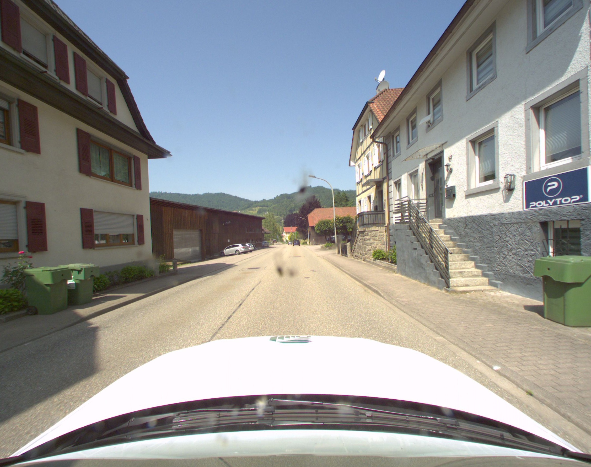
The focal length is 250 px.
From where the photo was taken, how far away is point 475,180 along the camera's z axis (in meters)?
7.57

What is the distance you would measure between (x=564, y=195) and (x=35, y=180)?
13.4m

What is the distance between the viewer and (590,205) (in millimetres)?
4464

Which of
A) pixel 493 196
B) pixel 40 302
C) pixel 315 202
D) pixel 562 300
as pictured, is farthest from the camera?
pixel 315 202

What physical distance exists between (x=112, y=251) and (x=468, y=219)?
13.4 meters

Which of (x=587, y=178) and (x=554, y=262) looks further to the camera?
(x=587, y=178)

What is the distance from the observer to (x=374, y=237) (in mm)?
14848

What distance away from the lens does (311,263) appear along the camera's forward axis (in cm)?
1678

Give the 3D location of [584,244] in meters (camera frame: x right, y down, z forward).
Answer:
(5.00, 0.20, 4.60)

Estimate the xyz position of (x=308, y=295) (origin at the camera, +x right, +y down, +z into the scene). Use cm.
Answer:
(34, 172, 707)

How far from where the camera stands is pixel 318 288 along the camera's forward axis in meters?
8.13

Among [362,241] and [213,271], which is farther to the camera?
[362,241]

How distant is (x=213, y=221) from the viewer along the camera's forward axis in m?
38.0

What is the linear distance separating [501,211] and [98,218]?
1361 centimetres

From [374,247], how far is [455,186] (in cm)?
699

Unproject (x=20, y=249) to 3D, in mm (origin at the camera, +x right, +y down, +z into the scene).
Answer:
(-8112, 464, 7171)

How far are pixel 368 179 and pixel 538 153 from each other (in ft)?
30.6

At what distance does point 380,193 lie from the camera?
16.0 metres

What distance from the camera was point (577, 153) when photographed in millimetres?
4725

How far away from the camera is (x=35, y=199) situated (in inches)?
298

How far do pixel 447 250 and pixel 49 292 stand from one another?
413 inches

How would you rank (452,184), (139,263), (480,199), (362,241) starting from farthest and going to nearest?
1. (362,241)
2. (139,263)
3. (452,184)
4. (480,199)

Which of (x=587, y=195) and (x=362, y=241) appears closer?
(x=587, y=195)
